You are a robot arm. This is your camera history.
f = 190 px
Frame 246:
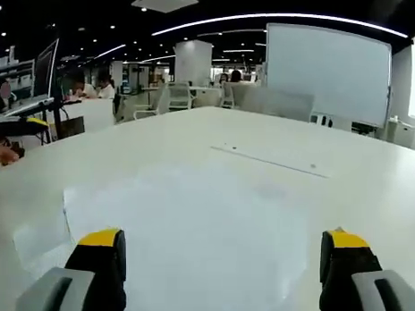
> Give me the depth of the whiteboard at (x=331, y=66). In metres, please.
0.898
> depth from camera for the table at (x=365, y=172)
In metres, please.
0.332
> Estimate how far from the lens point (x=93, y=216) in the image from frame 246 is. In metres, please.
0.212
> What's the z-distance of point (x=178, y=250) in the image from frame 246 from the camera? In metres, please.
0.178
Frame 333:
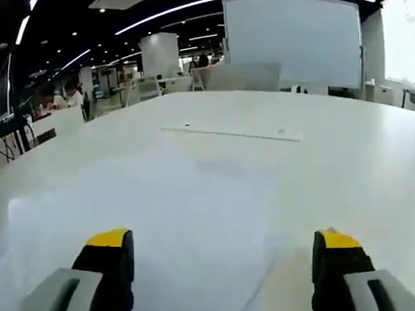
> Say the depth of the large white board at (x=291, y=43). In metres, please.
0.909
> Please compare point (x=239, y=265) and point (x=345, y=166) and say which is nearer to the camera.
point (x=239, y=265)
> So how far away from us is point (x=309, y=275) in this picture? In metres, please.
0.094
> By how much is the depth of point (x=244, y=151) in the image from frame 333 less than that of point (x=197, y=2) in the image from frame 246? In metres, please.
2.348
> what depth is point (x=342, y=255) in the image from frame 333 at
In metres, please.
0.062
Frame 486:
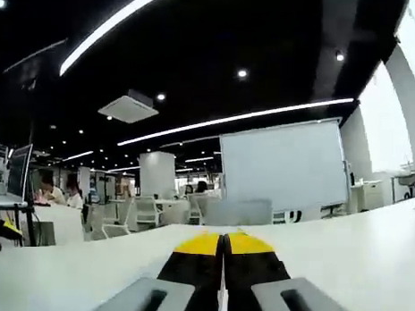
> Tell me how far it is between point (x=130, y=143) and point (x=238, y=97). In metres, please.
3.352
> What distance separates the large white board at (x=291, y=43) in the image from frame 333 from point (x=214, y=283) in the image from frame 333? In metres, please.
1.211
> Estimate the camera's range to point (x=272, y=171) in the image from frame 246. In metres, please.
0.356
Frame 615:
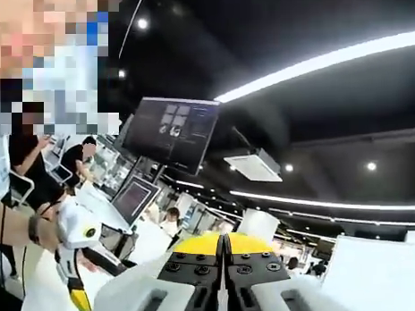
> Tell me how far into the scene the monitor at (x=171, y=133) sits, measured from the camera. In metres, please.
0.923
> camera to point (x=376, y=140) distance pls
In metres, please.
1.829
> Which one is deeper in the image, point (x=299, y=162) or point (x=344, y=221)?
point (x=344, y=221)
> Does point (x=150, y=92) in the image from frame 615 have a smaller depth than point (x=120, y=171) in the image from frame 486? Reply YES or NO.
YES
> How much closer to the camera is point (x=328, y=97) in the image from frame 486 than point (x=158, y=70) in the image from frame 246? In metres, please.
1.146
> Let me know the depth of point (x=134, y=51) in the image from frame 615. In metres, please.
2.770
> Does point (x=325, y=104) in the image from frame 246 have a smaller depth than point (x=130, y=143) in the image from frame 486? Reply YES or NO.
YES
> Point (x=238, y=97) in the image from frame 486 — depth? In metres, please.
3.731
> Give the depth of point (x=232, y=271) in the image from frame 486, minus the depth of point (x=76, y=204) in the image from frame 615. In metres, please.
-0.192
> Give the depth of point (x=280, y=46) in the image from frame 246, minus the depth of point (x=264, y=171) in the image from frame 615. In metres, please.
-2.466
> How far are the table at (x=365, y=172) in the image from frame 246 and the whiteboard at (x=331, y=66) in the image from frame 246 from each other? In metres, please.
0.918
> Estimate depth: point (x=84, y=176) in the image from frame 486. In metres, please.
5.112
